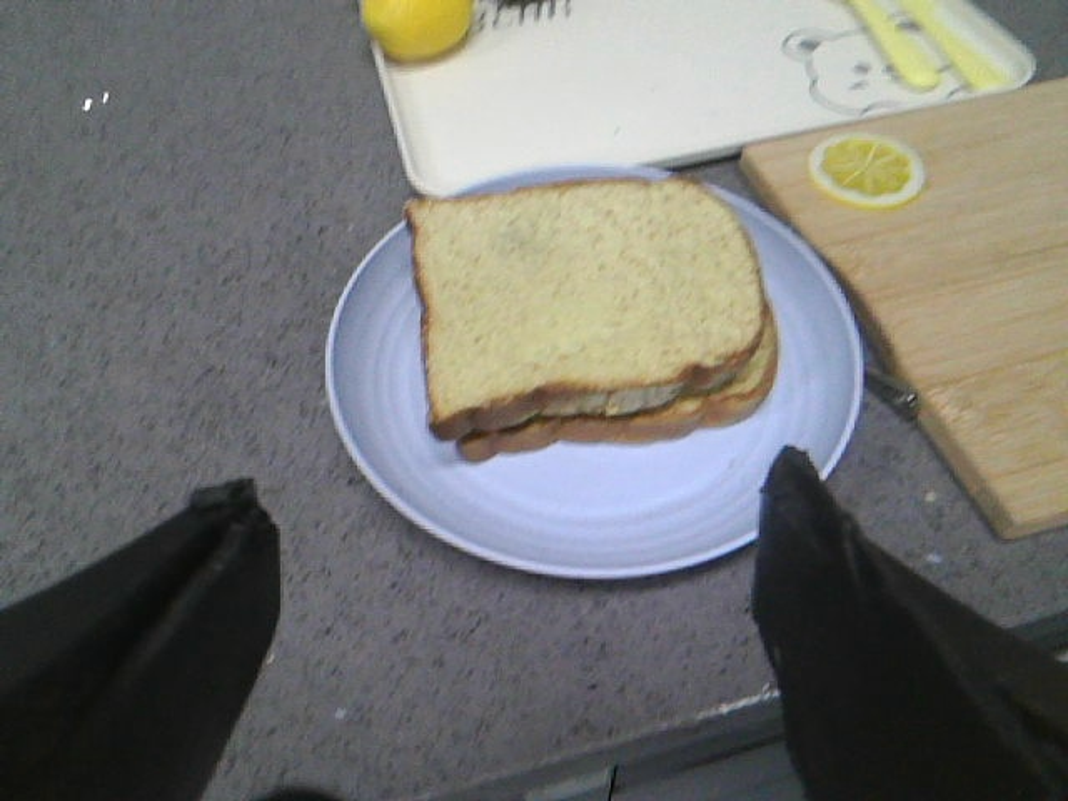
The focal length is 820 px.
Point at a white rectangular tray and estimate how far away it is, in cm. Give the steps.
Location: (554, 82)
Endpoints: (390, 106), (873, 46)
Apparent size = √((873 − 390)² + (106 − 46)²) = 487 px
Real size ≈ 30.2 cm
Depth = focal length × real size / apparent size = 820 × 30.2 / 487 = 50.9 cm
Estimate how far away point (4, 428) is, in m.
0.371
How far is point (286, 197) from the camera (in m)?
0.458
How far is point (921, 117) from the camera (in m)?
0.447
